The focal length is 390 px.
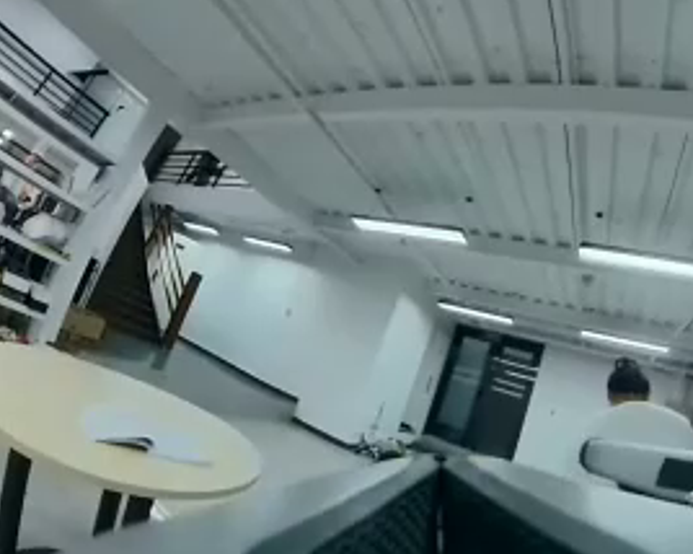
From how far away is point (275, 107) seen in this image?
3.135m

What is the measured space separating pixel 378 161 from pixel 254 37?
1.514m

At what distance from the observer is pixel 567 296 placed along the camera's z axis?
4.599 metres

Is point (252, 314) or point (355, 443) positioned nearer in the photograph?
point (355, 443)

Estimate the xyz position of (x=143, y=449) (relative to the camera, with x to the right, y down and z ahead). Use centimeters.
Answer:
(-55.1, 44.8, 98.0)

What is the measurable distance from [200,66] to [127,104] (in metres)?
6.180

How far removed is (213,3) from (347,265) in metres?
4.216

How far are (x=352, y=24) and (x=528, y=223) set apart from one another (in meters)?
2.344

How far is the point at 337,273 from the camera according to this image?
20.038 feet

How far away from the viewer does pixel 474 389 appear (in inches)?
226.00

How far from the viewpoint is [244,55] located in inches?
109.63

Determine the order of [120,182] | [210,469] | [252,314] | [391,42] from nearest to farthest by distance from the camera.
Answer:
[210,469] < [391,42] < [120,182] < [252,314]

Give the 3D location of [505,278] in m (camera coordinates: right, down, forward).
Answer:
(2.111, 0.025, 4.898)

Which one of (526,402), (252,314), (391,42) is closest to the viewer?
(391,42)

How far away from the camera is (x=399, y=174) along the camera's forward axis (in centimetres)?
355.9

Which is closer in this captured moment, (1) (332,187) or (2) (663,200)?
(2) (663,200)

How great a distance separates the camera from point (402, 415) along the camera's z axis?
19.685 ft

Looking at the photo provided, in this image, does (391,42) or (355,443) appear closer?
(391,42)

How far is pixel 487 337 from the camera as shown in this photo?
19.353 feet

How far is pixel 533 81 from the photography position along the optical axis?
73.16 inches

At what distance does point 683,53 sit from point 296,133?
10.316ft

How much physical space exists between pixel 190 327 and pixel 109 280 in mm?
1696

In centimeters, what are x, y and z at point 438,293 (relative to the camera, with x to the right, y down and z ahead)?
(144.6, 27.5, 607.3)
